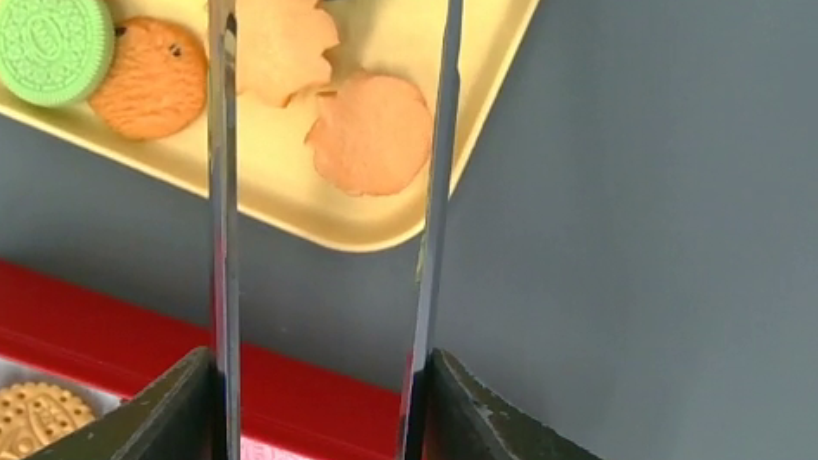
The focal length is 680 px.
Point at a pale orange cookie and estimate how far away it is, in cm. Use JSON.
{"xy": [282, 31], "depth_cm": 21.7}
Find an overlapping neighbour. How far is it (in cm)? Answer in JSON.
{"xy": [372, 135], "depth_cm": 22.4}
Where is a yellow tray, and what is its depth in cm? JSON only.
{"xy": [511, 40], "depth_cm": 22.1}
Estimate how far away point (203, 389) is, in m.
0.12
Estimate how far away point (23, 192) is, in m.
0.25
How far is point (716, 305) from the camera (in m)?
0.25
